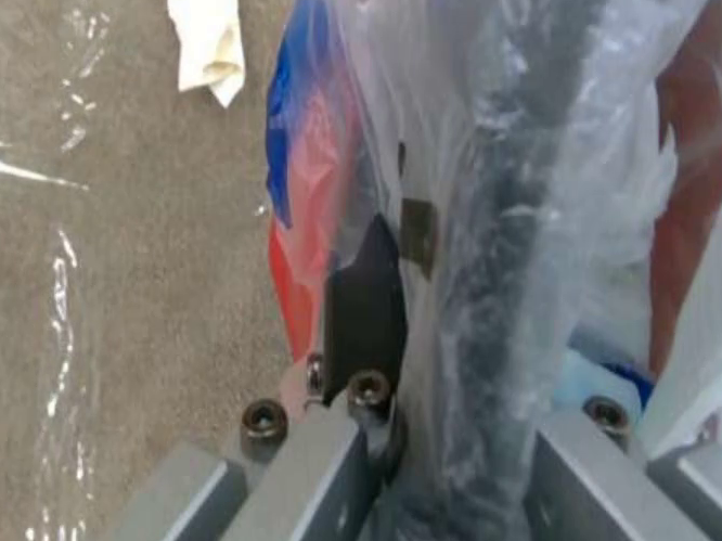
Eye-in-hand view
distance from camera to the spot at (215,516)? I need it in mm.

around 81 mm

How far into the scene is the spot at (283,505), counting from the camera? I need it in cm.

around 7.7 cm

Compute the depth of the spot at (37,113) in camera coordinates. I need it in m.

around 0.395 m

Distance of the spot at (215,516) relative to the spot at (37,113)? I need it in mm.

around 406 mm

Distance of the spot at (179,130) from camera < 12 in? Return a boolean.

false

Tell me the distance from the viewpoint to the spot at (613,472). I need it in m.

around 0.080 m

